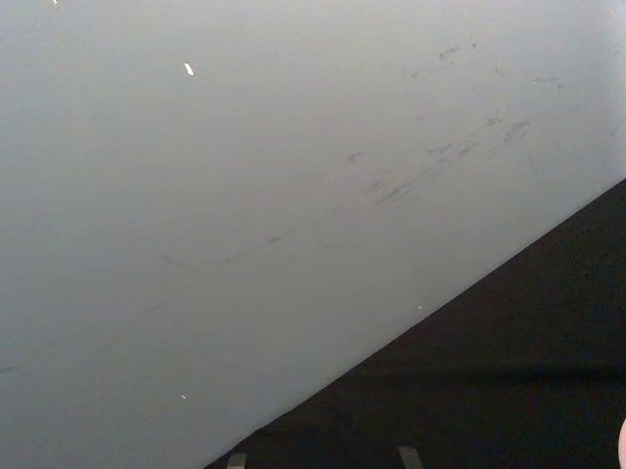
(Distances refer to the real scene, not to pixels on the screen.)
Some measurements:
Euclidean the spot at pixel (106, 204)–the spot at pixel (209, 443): 16.6cm
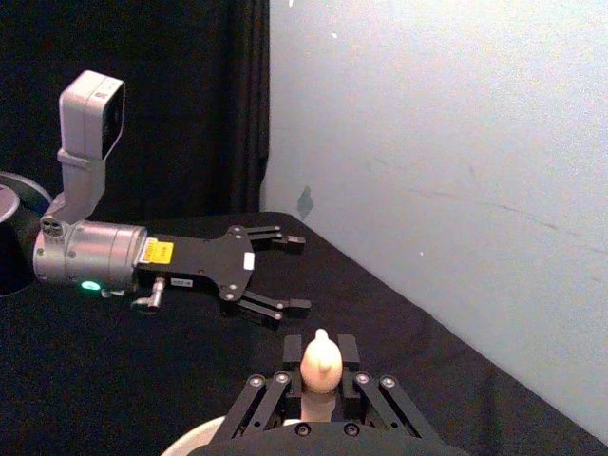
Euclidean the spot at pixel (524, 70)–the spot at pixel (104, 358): 52.5cm
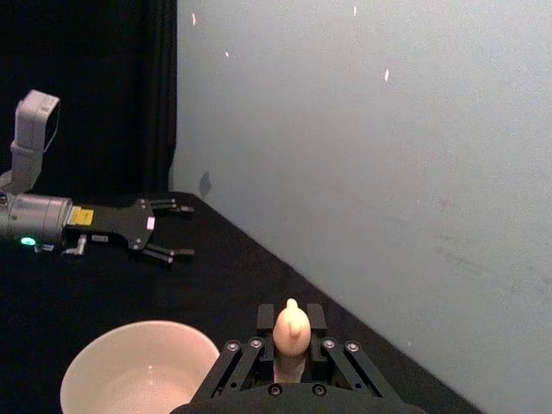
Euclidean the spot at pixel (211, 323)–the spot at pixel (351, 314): 21.7cm
